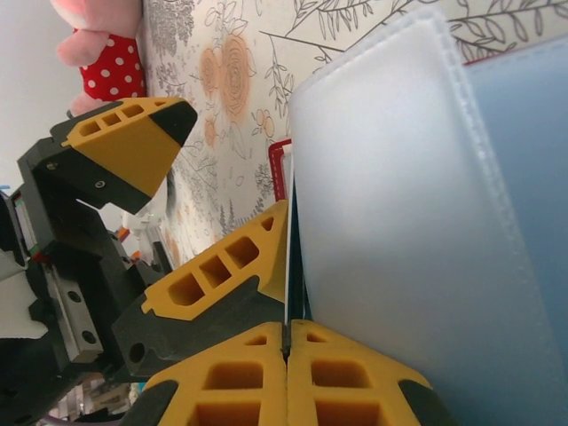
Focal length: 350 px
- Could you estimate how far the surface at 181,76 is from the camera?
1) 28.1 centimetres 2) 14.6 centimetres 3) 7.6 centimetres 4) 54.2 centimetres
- 1
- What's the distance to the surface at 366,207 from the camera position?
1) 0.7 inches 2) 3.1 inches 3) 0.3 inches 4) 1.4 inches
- 2
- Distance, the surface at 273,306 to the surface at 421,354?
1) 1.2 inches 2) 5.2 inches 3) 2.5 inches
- 3
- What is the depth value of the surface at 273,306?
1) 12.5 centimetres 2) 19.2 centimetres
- 1
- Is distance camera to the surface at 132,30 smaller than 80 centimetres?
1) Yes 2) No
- 1
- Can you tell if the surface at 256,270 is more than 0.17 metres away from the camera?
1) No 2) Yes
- 1
